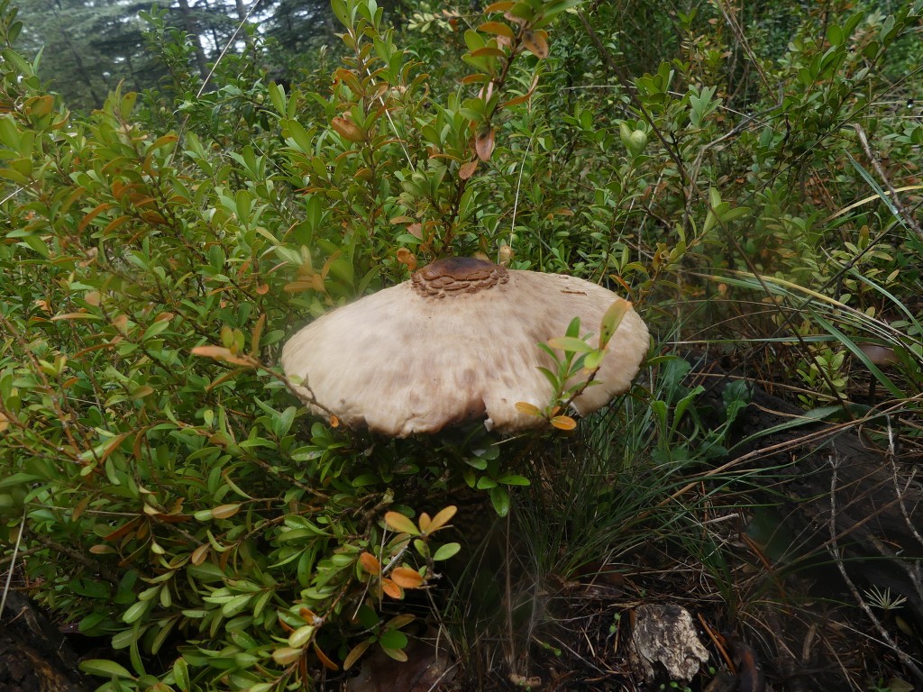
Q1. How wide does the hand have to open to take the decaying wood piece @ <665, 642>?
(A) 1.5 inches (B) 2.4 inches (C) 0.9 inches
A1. A

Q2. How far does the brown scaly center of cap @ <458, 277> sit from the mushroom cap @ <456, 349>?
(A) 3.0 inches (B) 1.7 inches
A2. B

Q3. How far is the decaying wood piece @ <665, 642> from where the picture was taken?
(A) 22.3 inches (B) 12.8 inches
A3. B

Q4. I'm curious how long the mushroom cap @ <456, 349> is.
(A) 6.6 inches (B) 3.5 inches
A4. A

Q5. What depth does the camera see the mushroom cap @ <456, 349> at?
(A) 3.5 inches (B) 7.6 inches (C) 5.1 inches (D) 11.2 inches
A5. D

